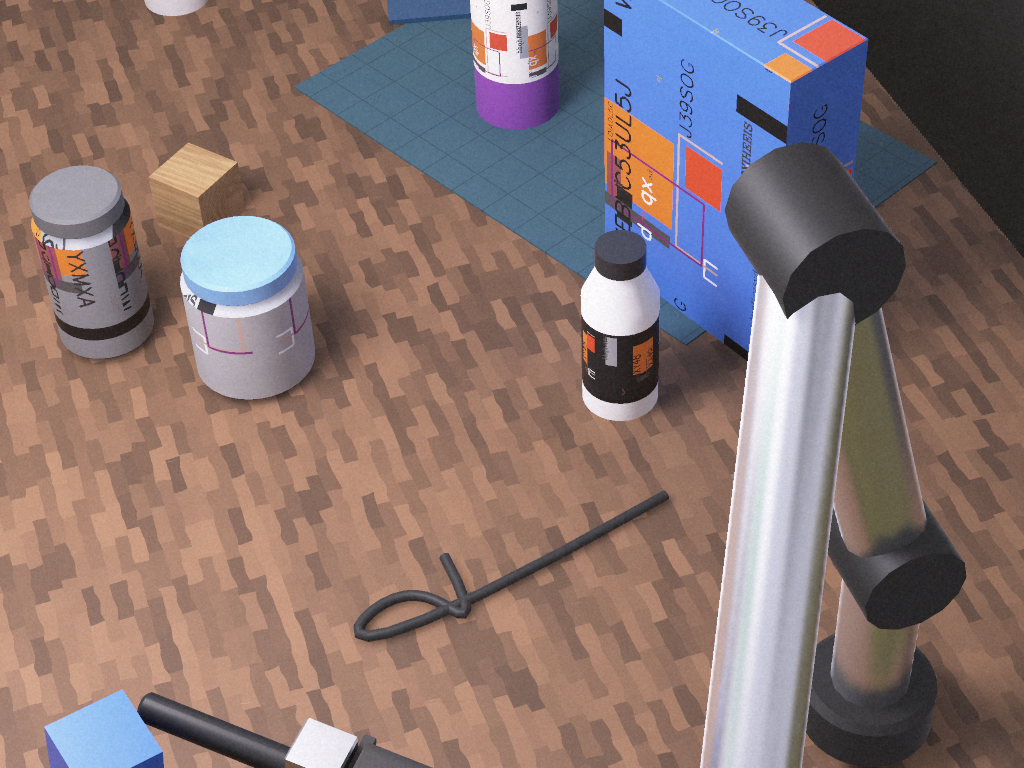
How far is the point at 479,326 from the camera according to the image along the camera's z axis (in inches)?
51.33

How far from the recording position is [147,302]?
4.232ft

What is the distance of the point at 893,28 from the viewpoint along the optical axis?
2141 millimetres

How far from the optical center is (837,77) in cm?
112.7

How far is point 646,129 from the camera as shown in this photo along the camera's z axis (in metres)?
1.23

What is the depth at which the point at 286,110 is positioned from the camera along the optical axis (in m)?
1.47

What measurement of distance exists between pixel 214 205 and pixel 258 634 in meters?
0.35

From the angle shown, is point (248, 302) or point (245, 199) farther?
point (245, 199)

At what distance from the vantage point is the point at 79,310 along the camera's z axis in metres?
1.26

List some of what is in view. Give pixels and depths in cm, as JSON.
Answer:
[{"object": "cube", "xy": [196, 190], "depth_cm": 134.4}]

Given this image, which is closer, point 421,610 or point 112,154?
point 421,610

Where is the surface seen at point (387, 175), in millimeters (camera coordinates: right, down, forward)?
(-87, -145, 1415)

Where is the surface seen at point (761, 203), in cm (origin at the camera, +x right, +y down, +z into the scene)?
(9.9, -7.2, 80.9)

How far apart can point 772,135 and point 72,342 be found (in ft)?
1.51

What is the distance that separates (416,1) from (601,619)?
2.001 feet

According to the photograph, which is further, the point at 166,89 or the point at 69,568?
the point at 166,89

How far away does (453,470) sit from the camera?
1.22 meters

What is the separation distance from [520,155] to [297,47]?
0.22 metres
